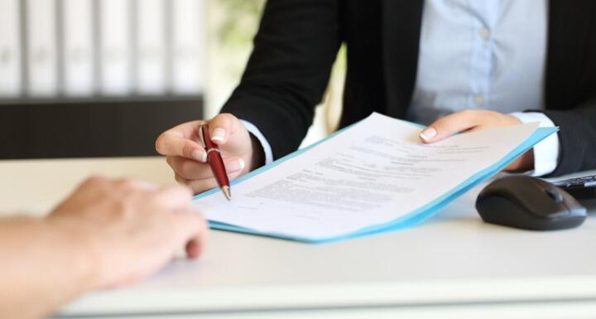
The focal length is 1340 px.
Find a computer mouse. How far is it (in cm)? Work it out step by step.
Pixel: (529, 205)
Endpoints: (478, 197), (587, 214)
Size in the image = √((587 - 478)² + (214 - 197)²) = 110 px
Physical size ≈ 9.6 cm
Depth = focal length × physical size / size in the image = 1340 × 9.6 / 110 = 116.9 cm
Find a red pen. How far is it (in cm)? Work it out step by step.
Pixel: (215, 161)
Endpoints: (201, 125), (229, 199)
Size in the image = √((229 - 201)² + (199 - 125)²) = 79 px
Physical size ≈ 7.8 cm
Depth = focal length × physical size / size in the image = 1340 × 7.8 / 79 = 132.3 cm
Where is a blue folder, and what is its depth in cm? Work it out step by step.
Pixel: (398, 221)
Endpoints: (209, 226), (557, 129)
Size in the image = √((557 - 209)² + (226 - 129)²) = 361 px
Physical size ≈ 32.4 cm
Depth = focal length × physical size / size in the image = 1340 × 32.4 / 361 = 120.3 cm
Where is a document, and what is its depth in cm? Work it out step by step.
Pixel: (364, 181)
Endpoints: (205, 215), (555, 128)
Size in the image = √((555 - 205)² + (215 - 128)²) = 361 px
Physical size ≈ 34.0 cm
Depth = focal length × physical size / size in the image = 1340 × 34.0 / 361 = 126.2 cm
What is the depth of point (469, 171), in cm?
123.6
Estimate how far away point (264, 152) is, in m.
1.53
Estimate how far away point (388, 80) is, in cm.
186.0
